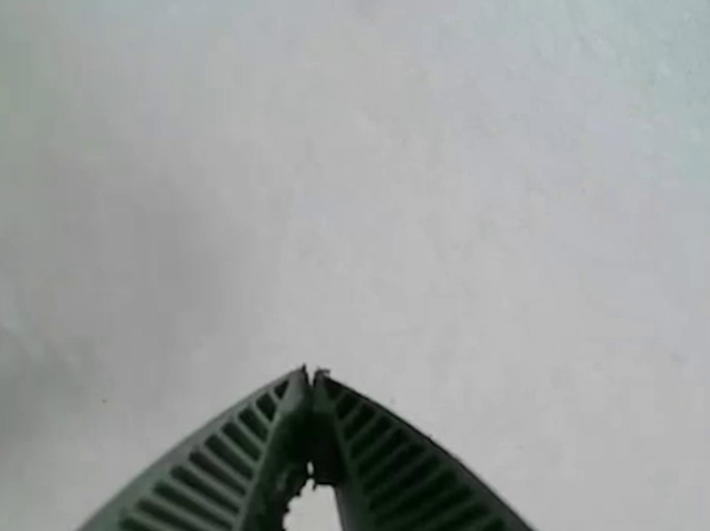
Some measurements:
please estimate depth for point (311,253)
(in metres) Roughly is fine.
Its depth is about 0.19 metres.
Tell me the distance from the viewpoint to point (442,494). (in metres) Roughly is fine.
It's about 0.09 metres away.
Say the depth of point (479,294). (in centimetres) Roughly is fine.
That's 20 centimetres.
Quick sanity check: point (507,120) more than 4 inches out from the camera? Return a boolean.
true
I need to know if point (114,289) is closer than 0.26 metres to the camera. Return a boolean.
true
